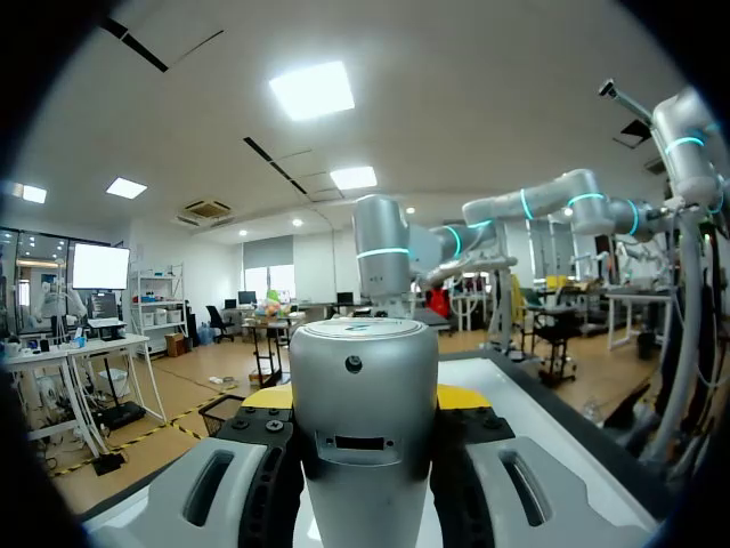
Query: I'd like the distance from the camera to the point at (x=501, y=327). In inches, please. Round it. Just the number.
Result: 85
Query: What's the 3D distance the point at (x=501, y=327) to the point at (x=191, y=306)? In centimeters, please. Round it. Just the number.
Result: 547
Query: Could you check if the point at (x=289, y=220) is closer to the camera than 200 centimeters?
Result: no
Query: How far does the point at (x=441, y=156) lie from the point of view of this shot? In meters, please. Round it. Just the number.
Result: 2.76
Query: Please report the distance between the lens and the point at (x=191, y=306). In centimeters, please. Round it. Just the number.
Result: 408
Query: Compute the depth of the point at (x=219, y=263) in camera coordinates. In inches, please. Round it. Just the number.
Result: 193
